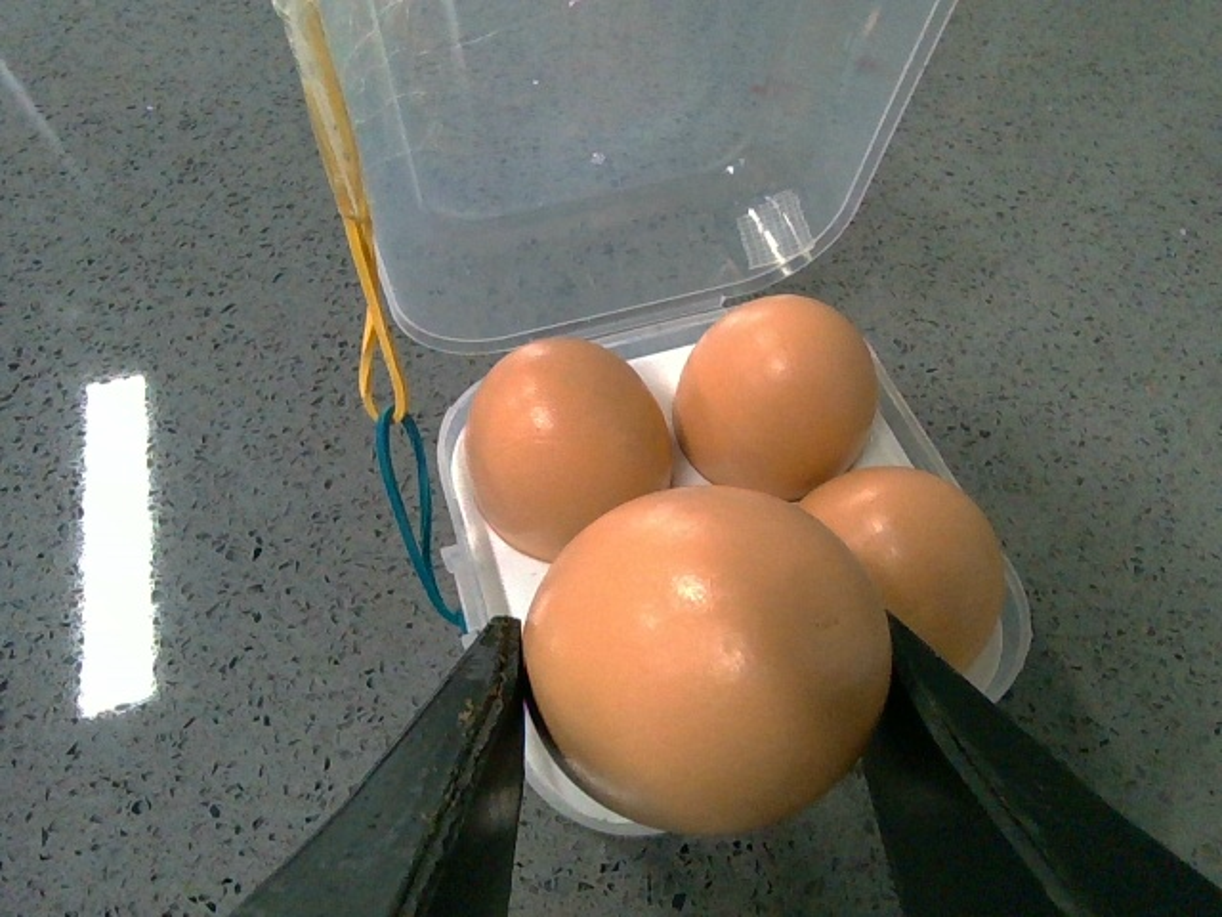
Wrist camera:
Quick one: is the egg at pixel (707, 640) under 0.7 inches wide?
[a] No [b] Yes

a

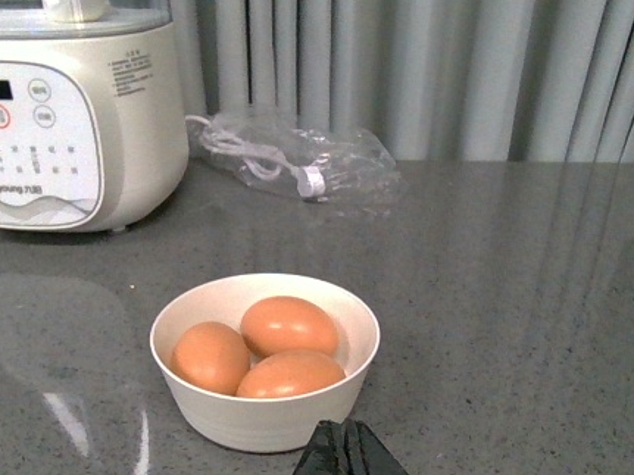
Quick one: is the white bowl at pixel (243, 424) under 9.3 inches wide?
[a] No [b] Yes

b

